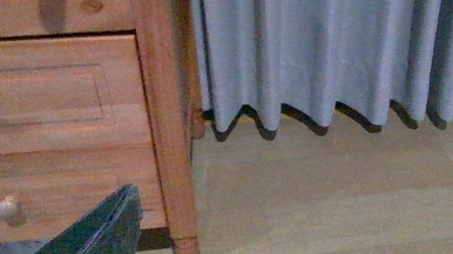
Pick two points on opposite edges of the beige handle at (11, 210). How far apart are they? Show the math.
Actual size ~ 3.7 cm
Endpoints: (3, 200), (21, 224)
Apparent size = sqrt((21 - 3)**2 + (224 - 200)**2) = 30 px
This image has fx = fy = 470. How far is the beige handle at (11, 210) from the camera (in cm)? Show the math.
Depth = focal length * actual size / apparent size = 470 * 3.7 / 30 = 58.0 cm
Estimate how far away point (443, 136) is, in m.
1.081
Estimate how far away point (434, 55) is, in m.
0.952
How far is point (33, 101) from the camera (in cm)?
51.5
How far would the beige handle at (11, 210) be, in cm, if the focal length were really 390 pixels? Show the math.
Depth = focal length * actual size / apparent size = 390 * 3.7 / 30 = 48.1 cm
